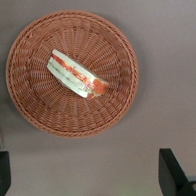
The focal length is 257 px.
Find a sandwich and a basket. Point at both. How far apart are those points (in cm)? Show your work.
Sandwich: at (76, 76), depth: about 57.4 cm
Basket: at (31, 94), depth: about 60.5 cm
Difference across the image: about 12.2 cm
Depth difference = 60.5 - 57.4 = 3.1 cm
Total distance = sqrt(difference across the image^2 + depth difference^2) = sqrt(12.2^2 + 3.1^2) = 12.6 cm
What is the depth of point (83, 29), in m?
0.593
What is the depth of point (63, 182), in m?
0.691
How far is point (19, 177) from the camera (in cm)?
67.9
